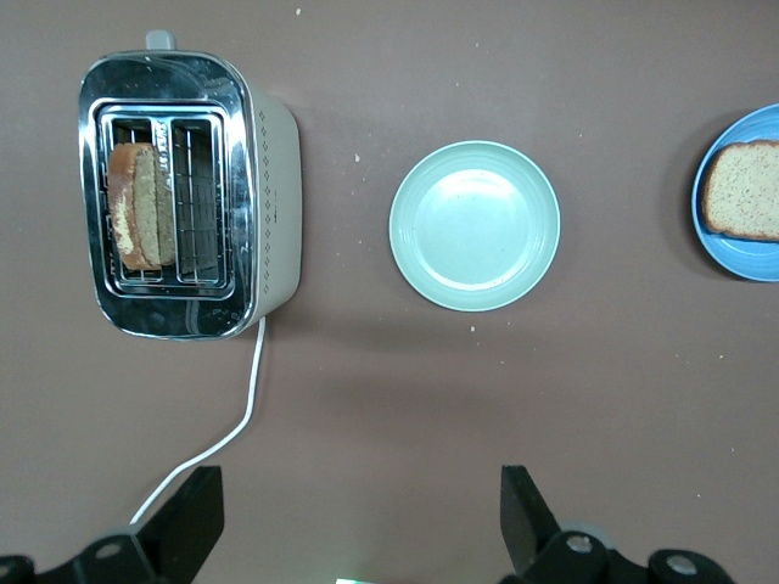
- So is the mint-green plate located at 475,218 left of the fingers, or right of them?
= right
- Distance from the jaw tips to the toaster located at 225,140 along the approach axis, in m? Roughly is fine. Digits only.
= 0.25
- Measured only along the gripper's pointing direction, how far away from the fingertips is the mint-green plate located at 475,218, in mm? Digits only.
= 414
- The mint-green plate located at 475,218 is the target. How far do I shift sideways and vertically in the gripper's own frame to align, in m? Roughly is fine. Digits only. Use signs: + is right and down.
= [0.11, -0.12]
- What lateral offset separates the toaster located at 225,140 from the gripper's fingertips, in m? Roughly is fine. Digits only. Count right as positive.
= -0.13
